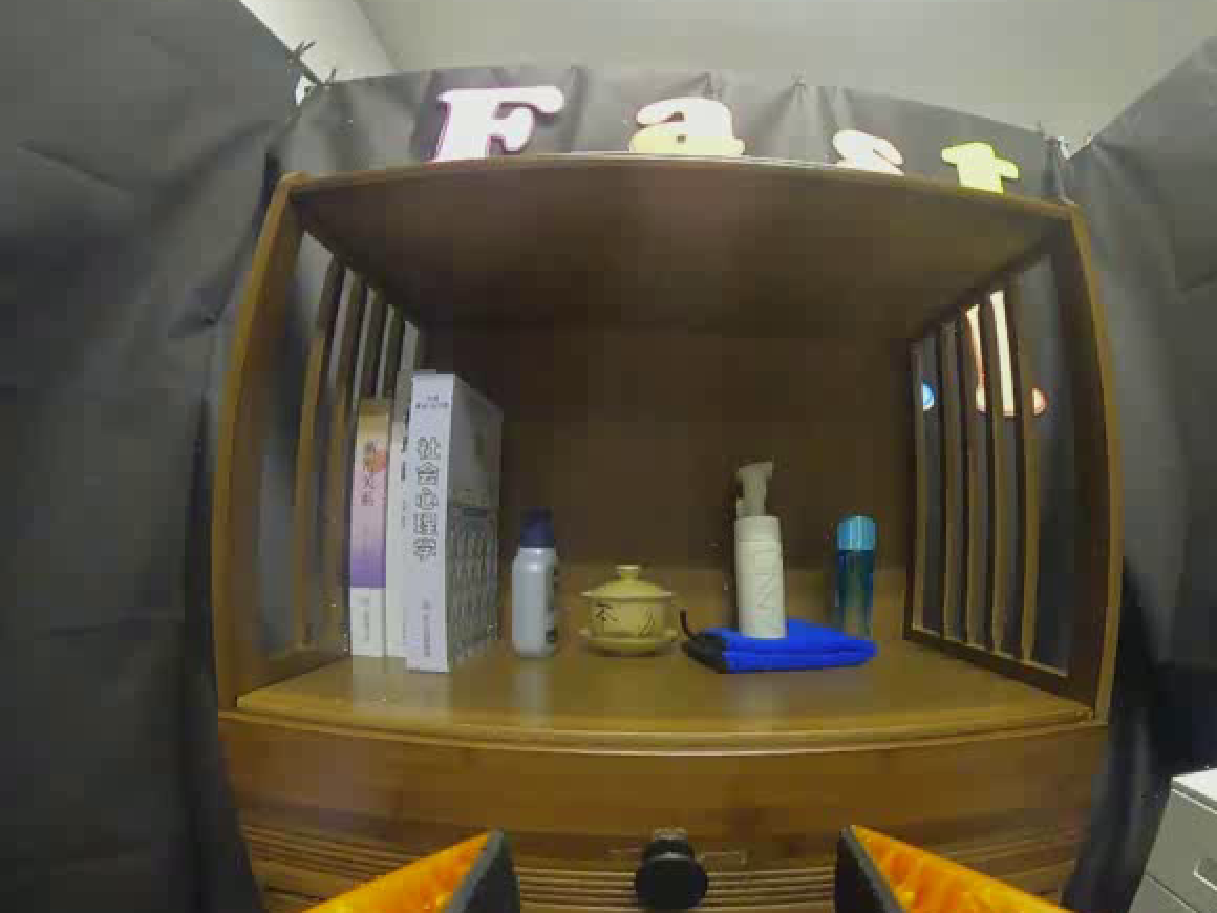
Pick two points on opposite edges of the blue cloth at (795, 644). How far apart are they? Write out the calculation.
Real size ≈ 14.8 cm
Edges: (689, 651), (869, 640)
Apparent size = sqrt((869 - 689)^2 + (651 - 640)^2) = 180 px
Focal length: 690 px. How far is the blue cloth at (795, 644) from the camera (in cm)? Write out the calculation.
Distance from the camera = focal length * real size / apparent size = 690 * 14.8 / 180 = 56.7 cm
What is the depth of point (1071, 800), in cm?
35.4
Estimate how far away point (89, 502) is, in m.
0.648
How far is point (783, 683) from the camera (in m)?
0.478
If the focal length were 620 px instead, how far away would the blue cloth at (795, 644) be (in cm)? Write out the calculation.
Distance from the camera = focal length * real size / apparent size = 620 * 14.8 / 180 = 51.0 cm
